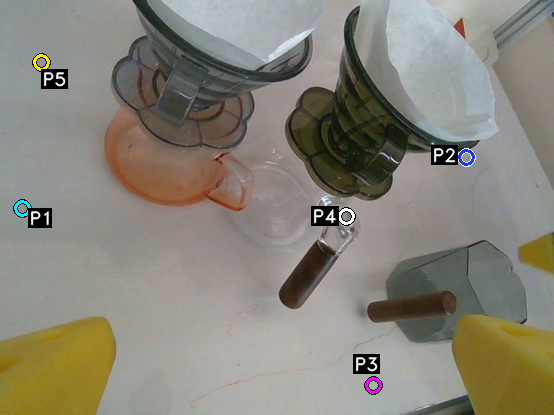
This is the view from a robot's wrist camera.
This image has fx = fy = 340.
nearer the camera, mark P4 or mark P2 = mark P4
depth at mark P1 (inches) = 9
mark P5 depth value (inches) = 11
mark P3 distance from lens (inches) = 12
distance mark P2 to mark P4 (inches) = 17
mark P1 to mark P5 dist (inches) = 5
